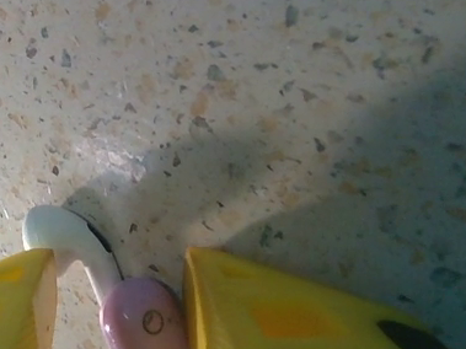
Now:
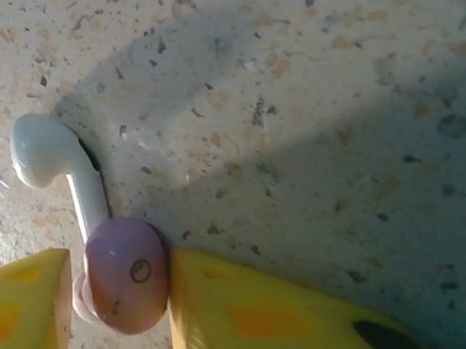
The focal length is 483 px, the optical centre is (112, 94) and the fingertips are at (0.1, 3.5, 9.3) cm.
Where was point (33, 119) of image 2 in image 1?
[46, 210]
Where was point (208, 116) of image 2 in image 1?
[218, 230]
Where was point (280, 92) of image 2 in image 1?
[288, 221]
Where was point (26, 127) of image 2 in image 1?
[39, 218]
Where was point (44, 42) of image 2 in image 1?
[59, 135]
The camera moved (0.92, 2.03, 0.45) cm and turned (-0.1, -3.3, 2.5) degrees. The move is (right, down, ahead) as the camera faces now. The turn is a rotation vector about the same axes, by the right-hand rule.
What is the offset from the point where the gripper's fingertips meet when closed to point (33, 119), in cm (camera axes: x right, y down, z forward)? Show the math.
In image 1: (46, 210)
Lens distortion: small
With the camera's turn undone = (46, 210) rotated by (0.1, 3.3, -2.5) degrees = (79, 211)
Parallax in y = 211 − 119 = 92 px
Pixels from centre = 211 − 94 = 117 px
Depth = (focal length × move down − pixels from centre × move ahead) / parallax = (483 × 2.03 − 117 × 0.45) / 92 = (980.49 − 52.65) / 92 = 927.84 / 92 = 10.1 cm
Right of the camera = (x − centre x) × depth / focal length = (33 − 112) × 10.1 / 483 = -1.7 cm
Down from the camera = (y − centre y) × depth / focal length = (119 − 94) × 10.1 / 483 = 0.5 cm
From the fingertips = (right, down, depth) − fingertips = (-1.7, 0.5, 10.1) − (0.1, 3.5, 9.3) = (-1.8, -3.0, 0.8) cm
Between the fingers? no
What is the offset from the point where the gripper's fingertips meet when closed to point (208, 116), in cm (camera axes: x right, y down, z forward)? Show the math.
In image 1: (218, 230)
Lens distortion: small
With the camera's turn undone = (218, 230) rotated by (0.1, 3.3, -2.5) degrees = (253, 226)
Parallax in y = 226 − 116 = 110 px
Pixels from centre = 226 − 94 = 132 px
Depth = (focal length × move down − pixels from centre × move ahead) / parallax = (483 × 2.03 − 132 × 0.45) / 110 = (980.49 − 59.4) / 110 = 921.09 / 110 = 8.4 cm
Right of the camera = (x − centre x) × depth / focal length = (208 − 112) × 8.4 / 483 = 1.7 cm
Down from the camera = (y − centre y) × depth / focal length = (116 − 94) × 8.4 / 483 = 0.4 cm
From the fingertips = (right, down, depth) − fingertips = (1.7, 0.4, 8.4) − (0.1, 3.5, 9.3) = (1.6, -3.1, -0.9) cm
Between the fingers? no
